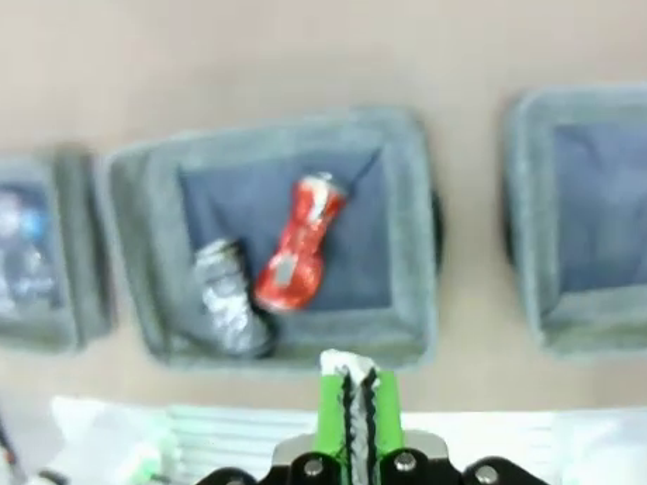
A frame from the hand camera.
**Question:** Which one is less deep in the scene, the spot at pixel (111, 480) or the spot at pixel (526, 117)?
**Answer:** the spot at pixel (526, 117)

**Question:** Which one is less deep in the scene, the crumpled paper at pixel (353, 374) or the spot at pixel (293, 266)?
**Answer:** the crumpled paper at pixel (353, 374)

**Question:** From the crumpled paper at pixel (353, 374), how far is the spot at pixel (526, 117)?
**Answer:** 30.6 cm

